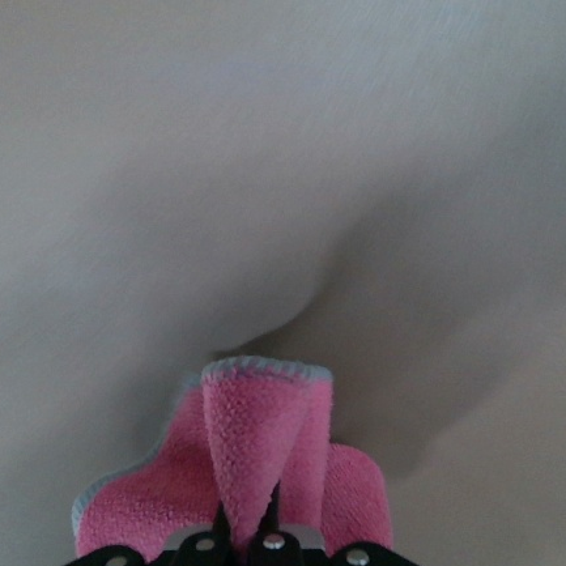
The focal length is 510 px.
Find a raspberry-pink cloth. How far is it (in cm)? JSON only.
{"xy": [250, 425], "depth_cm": 14.0}
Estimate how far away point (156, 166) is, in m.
0.199
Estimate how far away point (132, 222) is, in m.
0.207
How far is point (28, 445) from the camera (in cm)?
25.0
